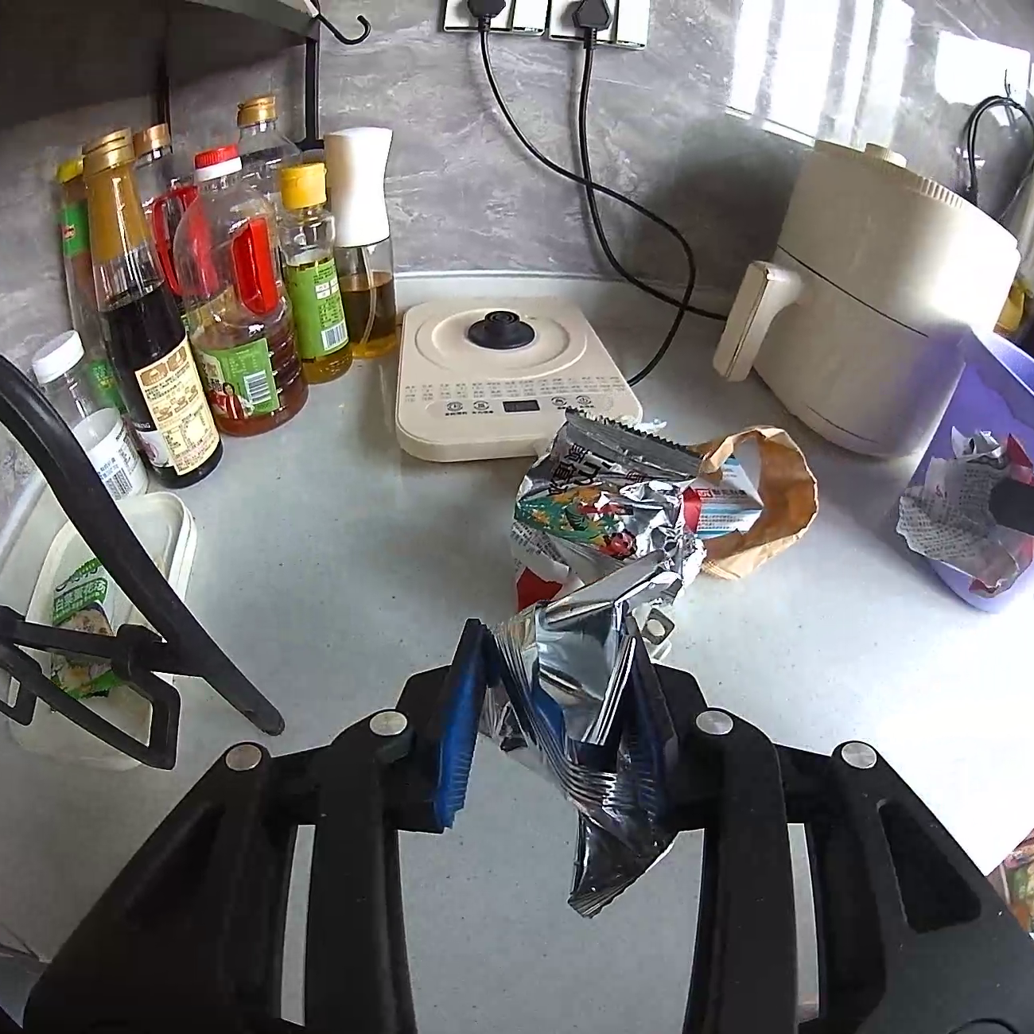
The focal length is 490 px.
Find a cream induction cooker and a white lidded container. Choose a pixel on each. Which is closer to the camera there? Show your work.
Cream induction cooker: pixel (509, 373), depth: about 35.5 cm
White lidded container: pixel (161, 533), depth: about 23.1 cm
Depths: 23.1 < 35.5
Closer: white lidded container
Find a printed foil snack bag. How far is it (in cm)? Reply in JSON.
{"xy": [595, 500], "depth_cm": 21.5}
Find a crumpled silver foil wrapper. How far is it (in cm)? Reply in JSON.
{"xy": [588, 701], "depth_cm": 9.8}
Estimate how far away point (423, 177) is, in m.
0.364
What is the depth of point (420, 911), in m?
0.141
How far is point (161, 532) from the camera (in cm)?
23.1
